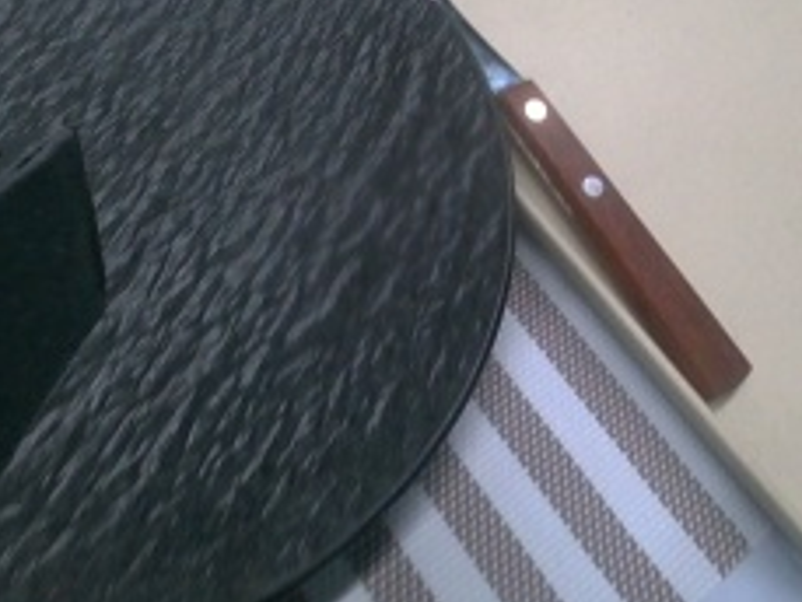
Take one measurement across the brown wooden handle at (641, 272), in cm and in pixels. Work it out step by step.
True size ~ 9.8 cm
Edges: (502, 91), (730, 389)
Size in pixels = sqrt((730 - 502)**2 + (389 - 91)**2) = 375 px
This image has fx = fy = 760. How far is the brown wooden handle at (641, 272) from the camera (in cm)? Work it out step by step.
Depth = focal length * true size / size in pixels = 760 * 9.8 / 375 = 19.9 cm
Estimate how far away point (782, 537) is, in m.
0.18
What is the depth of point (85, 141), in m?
0.19
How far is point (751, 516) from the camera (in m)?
0.18
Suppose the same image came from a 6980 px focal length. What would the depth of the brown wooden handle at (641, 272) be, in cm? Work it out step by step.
Depth = focal length * true size / size in pixels = 6980 * 9.8 / 375 = 182.4 cm
